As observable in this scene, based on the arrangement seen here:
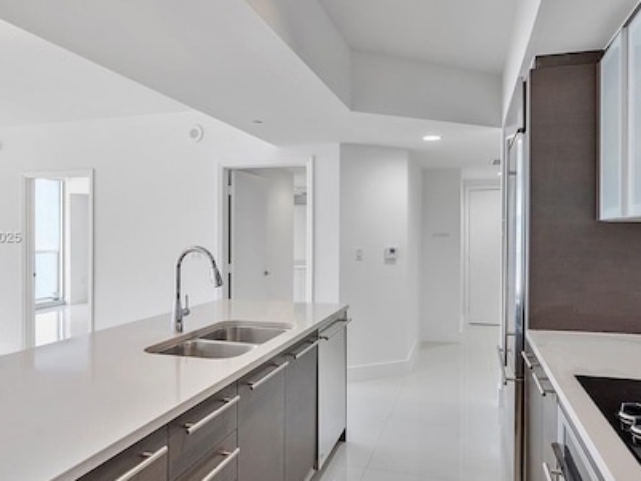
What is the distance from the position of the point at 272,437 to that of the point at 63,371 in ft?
3.00

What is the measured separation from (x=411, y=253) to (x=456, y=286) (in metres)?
1.33

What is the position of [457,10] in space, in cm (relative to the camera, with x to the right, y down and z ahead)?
(81, -135, 281)

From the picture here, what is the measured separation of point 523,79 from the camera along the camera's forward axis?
238 centimetres

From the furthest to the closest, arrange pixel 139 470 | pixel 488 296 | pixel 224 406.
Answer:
pixel 488 296 → pixel 224 406 → pixel 139 470

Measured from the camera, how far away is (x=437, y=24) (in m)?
3.02

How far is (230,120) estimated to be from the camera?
12.2ft

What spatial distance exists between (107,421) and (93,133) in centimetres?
492

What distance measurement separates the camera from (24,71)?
12.7 ft

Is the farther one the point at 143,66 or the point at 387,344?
the point at 387,344

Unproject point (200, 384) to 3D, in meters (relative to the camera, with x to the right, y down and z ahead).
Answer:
(-0.38, 0.45, 1.52)

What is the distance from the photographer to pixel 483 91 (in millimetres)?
3900

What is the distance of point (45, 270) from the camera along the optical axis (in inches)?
364

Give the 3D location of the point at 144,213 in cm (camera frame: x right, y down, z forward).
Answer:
(-189, -29, 520)

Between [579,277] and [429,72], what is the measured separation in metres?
2.18

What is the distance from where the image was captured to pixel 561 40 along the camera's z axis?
6.87ft

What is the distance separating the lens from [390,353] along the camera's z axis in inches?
193

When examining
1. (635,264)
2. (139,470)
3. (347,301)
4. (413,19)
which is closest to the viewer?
(139,470)

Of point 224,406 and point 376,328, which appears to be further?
point 376,328

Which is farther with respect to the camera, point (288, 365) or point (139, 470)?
point (288, 365)

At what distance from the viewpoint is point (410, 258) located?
16.8 feet

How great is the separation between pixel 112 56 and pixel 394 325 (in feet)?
11.7

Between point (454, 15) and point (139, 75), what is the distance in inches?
73.6
